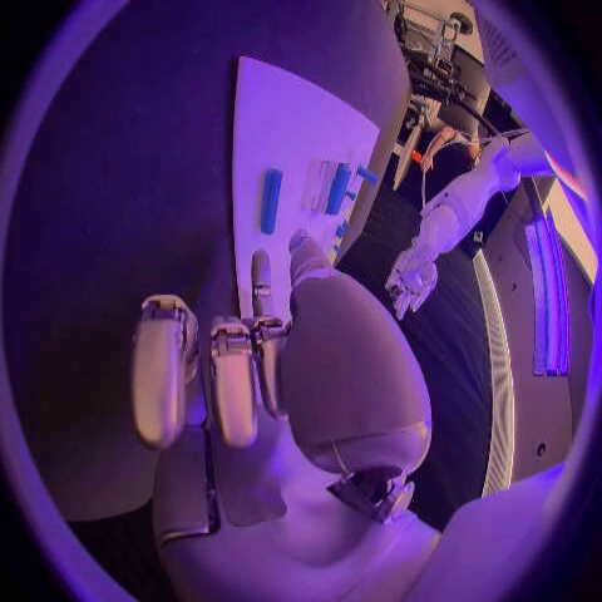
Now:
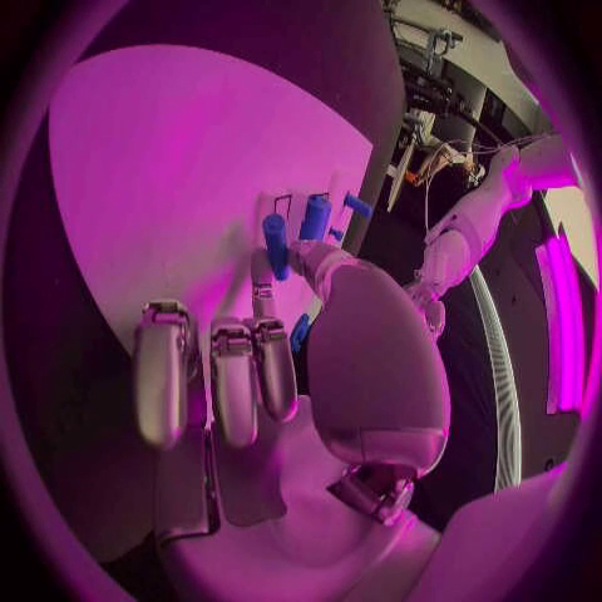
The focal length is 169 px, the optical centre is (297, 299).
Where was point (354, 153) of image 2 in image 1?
[361, 134]
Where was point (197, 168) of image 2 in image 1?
[290, 138]
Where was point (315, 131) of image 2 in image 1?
[342, 122]
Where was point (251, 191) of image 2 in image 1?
[308, 155]
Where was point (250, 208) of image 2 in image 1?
[306, 166]
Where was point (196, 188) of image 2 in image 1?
[288, 148]
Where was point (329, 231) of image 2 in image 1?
[345, 192]
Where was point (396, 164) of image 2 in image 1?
[404, 143]
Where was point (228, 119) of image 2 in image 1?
[305, 115]
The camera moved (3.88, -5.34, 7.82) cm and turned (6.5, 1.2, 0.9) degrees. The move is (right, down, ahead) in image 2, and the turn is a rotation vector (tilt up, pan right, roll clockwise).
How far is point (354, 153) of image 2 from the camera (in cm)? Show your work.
In image 1: (361, 134)
Lens distortion: too large to triangulate
Estimated depth ~ 20.7 cm
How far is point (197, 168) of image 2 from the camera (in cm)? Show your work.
In image 1: (290, 138)
Lens distortion: too large to triangulate
Estimated depth ~ 6.7 cm
